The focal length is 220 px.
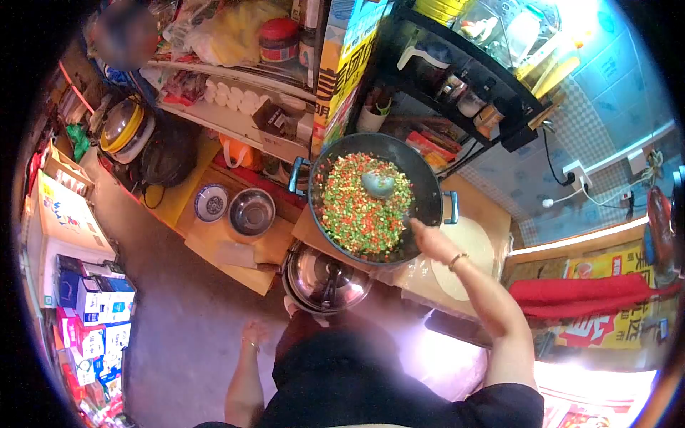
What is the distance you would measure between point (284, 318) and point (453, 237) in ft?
3.560

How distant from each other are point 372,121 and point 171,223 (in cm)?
98.8

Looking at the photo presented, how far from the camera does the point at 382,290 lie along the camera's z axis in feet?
4.203

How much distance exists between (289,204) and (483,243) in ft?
2.815

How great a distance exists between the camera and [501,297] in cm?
30.5

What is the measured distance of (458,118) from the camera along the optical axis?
52.5cm

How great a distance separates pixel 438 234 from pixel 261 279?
68.4 centimetres

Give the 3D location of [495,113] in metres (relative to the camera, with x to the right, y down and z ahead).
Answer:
(0.375, -0.292, 0.440)

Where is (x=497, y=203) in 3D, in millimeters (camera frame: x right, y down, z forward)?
(679, -93, 886)

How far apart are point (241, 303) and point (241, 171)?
2.589 feet

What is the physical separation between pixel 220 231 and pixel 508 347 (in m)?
1.010

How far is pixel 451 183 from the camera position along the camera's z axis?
2.940 ft

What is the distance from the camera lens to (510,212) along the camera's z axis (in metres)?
0.918

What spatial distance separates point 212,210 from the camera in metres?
0.810

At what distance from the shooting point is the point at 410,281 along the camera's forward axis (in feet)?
2.392

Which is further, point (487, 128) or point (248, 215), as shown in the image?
point (248, 215)

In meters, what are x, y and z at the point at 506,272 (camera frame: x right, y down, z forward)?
(0.886, 0.284, 1.035)

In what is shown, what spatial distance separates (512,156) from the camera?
687 mm

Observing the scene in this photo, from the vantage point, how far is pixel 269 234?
2.842 ft
